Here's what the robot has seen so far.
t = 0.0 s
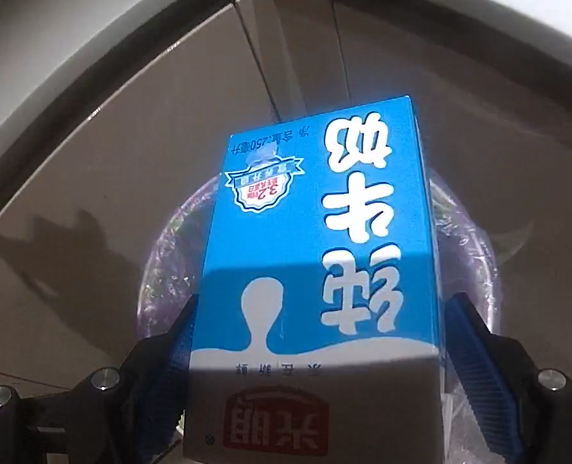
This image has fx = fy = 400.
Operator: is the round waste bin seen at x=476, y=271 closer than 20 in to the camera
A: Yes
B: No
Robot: A
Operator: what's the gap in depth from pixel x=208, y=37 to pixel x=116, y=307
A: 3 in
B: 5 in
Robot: B
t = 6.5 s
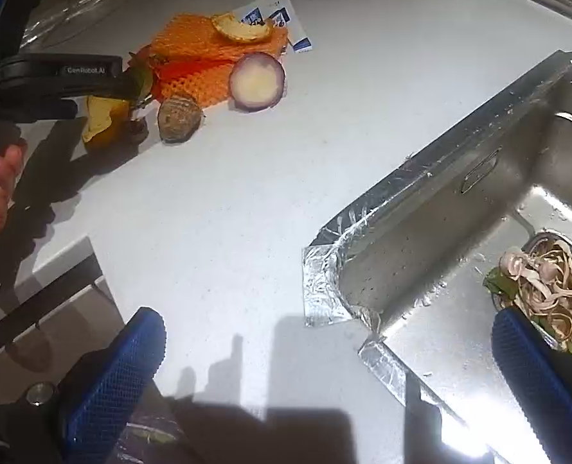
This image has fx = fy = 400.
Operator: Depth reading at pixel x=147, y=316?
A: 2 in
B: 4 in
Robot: B
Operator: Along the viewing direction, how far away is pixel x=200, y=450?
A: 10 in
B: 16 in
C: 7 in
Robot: C
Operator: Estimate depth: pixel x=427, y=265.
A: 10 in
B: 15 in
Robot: B
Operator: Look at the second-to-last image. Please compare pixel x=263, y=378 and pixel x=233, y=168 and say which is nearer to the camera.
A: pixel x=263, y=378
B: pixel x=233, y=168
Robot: A
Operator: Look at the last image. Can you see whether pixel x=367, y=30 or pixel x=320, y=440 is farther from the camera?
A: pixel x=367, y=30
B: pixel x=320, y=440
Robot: A
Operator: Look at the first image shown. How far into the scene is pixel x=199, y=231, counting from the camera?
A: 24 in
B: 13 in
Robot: B
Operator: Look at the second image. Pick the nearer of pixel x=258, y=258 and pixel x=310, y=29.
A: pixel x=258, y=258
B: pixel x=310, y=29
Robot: A
